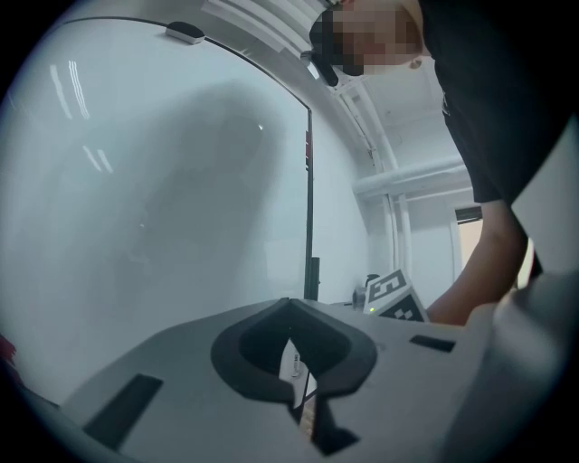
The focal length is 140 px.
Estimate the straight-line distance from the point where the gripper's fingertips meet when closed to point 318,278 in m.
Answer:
0.231

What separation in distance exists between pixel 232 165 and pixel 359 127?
192.5 centimetres

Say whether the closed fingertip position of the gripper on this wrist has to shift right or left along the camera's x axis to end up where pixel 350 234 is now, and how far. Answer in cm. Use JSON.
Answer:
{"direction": "right", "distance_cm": 61.6}

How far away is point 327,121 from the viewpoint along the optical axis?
1.350 metres

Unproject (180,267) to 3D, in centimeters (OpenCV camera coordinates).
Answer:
(-14.3, 4.7, 14.8)

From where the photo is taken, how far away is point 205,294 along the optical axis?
16.5 cm

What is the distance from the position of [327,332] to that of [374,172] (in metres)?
2.193

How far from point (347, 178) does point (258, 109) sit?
1.473 m

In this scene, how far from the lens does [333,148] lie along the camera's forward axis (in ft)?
4.349

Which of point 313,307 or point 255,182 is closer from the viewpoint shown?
point 313,307

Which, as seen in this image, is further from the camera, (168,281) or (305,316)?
(168,281)

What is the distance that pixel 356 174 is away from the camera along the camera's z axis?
69.21 inches

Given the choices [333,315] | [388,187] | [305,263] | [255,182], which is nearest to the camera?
[333,315]

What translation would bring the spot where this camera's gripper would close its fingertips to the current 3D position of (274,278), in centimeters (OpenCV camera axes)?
(-3.7, 3.6, 14.0)

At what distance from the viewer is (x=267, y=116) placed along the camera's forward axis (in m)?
0.281

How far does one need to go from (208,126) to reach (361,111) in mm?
2089

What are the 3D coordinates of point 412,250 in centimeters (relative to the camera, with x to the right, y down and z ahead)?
(148.6, 22.7, 131.5)

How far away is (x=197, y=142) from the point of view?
0.171 metres

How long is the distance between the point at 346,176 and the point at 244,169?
1508 mm

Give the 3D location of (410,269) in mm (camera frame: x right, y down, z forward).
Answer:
(1324, 426, 1188)

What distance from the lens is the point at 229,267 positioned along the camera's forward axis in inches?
7.67

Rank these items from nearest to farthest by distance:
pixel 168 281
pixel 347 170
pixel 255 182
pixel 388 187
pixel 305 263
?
1. pixel 168 281
2. pixel 255 182
3. pixel 305 263
4. pixel 388 187
5. pixel 347 170

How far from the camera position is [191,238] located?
6.37 inches

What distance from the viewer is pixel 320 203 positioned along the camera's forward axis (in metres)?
1.010

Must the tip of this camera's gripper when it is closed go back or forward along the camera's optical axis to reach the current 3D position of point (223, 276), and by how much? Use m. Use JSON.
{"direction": "forward", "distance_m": 0.077}

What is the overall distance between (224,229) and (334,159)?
1.434 meters

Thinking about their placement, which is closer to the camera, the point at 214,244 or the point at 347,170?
the point at 214,244
